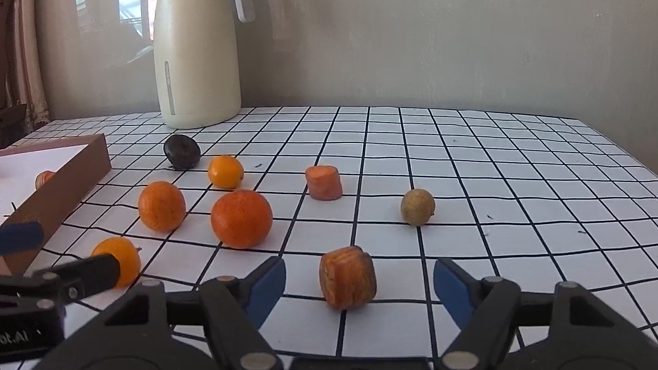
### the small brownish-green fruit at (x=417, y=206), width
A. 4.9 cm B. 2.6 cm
B. 2.6 cm

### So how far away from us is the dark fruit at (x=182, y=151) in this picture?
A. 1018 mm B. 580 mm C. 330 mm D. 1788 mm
C. 330 mm

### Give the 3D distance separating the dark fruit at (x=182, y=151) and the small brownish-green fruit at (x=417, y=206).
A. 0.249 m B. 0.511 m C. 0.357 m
A. 0.249 m

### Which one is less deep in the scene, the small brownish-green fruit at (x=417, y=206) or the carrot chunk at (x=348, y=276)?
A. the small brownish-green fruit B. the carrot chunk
B. the carrot chunk

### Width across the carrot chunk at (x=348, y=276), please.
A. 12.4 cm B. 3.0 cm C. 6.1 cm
B. 3.0 cm

